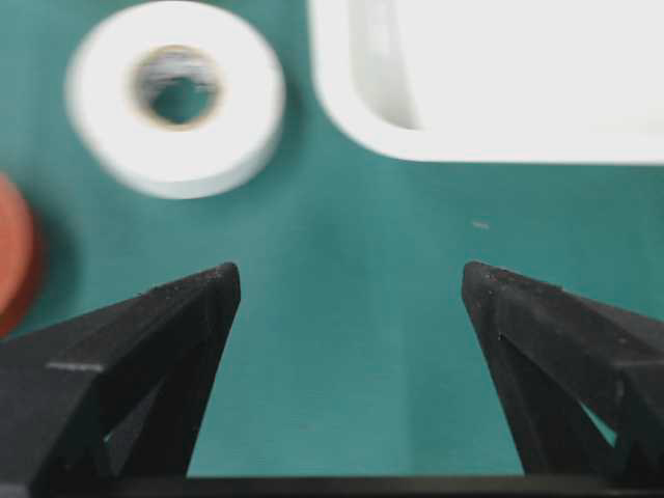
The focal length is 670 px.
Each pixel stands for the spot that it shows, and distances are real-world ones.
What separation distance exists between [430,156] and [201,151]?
8.3 centimetres

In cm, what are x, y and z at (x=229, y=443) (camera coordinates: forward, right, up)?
(24.0, -3.5, -6.6)

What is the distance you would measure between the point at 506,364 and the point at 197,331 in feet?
0.20

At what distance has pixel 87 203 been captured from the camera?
0.854 ft

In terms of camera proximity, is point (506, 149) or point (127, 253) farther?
point (127, 253)

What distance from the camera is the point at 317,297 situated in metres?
0.26

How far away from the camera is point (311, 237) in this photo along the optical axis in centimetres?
26.3

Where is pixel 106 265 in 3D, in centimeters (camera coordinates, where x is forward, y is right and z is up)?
(25.4, -8.3, -0.2)

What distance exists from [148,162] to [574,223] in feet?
0.55

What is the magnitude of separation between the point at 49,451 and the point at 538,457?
7.9 cm

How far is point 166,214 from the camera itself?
261mm

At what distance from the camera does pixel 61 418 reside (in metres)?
0.08

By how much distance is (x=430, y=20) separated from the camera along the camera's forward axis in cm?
29.1

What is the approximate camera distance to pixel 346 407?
246mm

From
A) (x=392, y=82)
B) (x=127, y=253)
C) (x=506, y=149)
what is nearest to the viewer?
(x=506, y=149)

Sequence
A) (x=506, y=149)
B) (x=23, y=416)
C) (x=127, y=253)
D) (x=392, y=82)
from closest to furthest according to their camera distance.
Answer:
(x=23, y=416) < (x=506, y=149) < (x=127, y=253) < (x=392, y=82)

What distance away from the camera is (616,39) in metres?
0.30

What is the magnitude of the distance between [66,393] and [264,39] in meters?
0.23

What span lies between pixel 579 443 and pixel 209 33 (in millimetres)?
209

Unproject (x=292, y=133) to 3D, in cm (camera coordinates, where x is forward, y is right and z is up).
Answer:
(27.5, -1.5, 5.1)

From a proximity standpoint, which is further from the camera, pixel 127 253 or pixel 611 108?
pixel 611 108

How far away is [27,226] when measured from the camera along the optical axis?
0.24 meters
